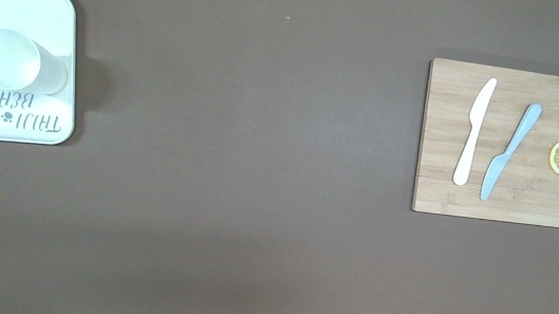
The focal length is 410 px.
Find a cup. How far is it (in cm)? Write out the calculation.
Location: (25, 67)
Edges: (32, 40), (32, 91)
Size in the image = 91 - 40 = 51 px
Real size ≈ 6.9 cm
Distance = focal length * real size / size in the image = 410 * 6.9 / 51 = 55.5 cm
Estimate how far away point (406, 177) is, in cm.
65.3
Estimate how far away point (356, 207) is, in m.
0.652
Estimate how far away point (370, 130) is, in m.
0.641
